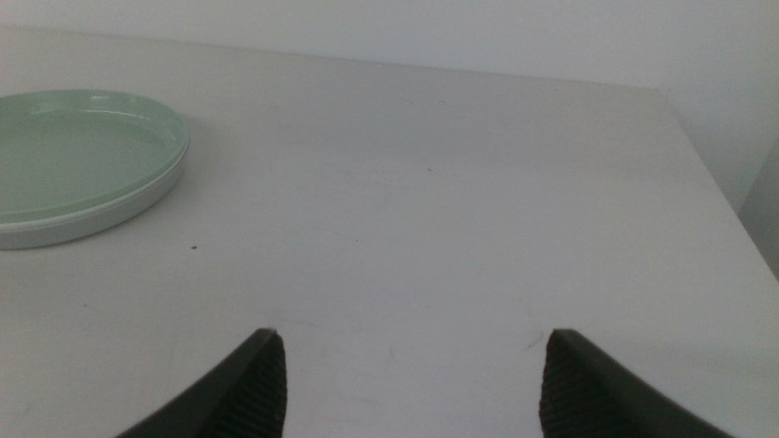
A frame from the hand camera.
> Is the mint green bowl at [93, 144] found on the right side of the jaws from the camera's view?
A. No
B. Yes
A
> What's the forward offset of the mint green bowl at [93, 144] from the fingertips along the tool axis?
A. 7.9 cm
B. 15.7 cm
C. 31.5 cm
C
